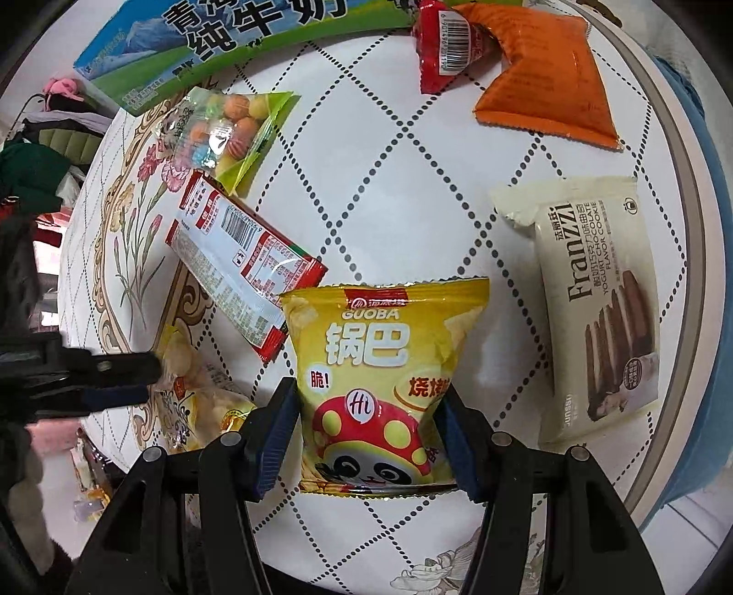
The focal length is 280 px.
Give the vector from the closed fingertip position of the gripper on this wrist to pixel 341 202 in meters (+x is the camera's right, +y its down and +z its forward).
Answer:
(-0.013, -0.089, 0.006)

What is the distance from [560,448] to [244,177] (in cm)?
23.5

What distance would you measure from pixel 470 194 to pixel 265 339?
12.9 cm

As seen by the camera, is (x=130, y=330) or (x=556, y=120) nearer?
(x=556, y=120)

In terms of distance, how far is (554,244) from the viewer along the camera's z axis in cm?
9.9

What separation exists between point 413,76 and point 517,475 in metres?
0.186

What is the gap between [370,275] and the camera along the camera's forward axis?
0.133 metres

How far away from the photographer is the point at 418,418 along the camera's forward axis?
0.284ft

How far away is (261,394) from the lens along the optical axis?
6.02 inches

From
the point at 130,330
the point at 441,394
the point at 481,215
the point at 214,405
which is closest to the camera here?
the point at 441,394

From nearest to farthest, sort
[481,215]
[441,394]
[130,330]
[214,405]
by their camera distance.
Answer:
[441,394] < [481,215] < [214,405] < [130,330]

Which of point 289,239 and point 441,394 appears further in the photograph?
point 289,239

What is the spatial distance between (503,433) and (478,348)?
0.050 metres

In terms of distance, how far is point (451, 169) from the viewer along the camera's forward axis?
119 millimetres

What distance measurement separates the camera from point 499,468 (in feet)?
0.200

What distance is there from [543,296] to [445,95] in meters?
0.116

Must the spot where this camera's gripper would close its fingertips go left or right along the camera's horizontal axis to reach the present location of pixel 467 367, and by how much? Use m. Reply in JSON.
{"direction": "right", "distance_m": 0.045}

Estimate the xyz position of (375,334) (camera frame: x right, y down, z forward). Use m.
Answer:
(0.003, 0.009, 0.093)

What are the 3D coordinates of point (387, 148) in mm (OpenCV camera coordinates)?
(11, -81, 128)

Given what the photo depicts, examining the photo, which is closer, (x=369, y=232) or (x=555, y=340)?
(x=555, y=340)

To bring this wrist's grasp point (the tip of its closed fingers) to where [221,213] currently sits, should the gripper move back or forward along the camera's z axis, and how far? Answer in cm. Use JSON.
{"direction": "forward", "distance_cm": 2.9}

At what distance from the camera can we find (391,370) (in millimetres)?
88

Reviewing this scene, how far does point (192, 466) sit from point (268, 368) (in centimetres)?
9.1

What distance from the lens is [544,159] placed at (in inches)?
4.12

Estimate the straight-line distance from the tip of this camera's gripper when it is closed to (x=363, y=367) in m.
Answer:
0.042

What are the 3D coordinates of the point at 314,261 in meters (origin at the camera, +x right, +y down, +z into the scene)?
(-0.026, -0.023, 0.140)

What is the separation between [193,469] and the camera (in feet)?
0.197
